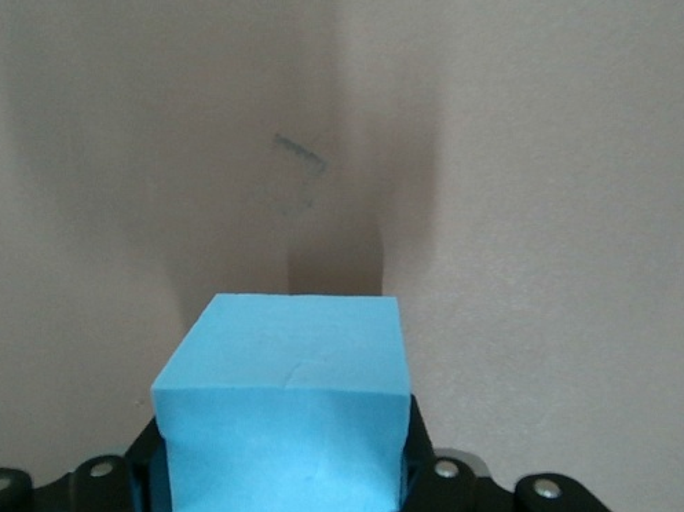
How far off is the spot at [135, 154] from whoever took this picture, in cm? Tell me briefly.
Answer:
The spot at [135, 154] has a depth from the camera of 18.2 centimeters.
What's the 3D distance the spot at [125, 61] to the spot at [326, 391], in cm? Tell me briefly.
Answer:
Measured in 3D, the distance from the spot at [125, 61] to the spot at [326, 391] is 12.9 centimeters.
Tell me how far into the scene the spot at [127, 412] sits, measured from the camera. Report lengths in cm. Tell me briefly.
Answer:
Looking through the camera, the spot at [127, 412] is about 21.3 centimeters away.
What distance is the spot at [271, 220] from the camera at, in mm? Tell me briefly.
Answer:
The spot at [271, 220] is at a depth of 186 millimeters.
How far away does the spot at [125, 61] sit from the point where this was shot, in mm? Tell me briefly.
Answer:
In camera coordinates, the spot at [125, 61] has a depth of 172 millimeters.
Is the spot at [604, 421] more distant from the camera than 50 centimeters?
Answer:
no
